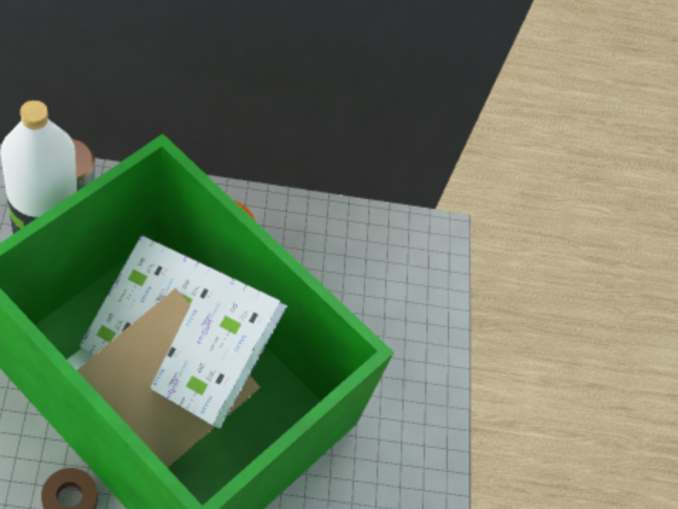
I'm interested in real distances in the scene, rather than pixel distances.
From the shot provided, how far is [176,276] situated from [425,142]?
0.627 metres

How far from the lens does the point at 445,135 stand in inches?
69.49

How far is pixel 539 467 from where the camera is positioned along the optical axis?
2.484m

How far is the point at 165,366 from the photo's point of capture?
4.128ft

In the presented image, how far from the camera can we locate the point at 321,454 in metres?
1.374

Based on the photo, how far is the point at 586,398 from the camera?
8.527 feet

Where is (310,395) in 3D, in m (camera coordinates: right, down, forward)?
(-0.038, 0.188, 1.425)

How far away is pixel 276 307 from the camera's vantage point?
122.4 cm

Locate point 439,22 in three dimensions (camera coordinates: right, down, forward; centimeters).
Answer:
(14.3, -33.1, 154.9)

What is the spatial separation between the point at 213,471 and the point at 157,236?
0.352m

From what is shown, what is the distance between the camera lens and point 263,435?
4.540 ft

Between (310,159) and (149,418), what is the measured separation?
70.9 centimetres

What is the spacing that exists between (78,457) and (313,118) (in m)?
0.696

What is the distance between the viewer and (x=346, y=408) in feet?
4.140

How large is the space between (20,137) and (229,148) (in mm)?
627

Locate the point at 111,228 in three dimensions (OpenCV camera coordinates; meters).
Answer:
(-0.295, -0.034, 1.377)

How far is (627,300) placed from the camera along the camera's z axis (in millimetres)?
2767
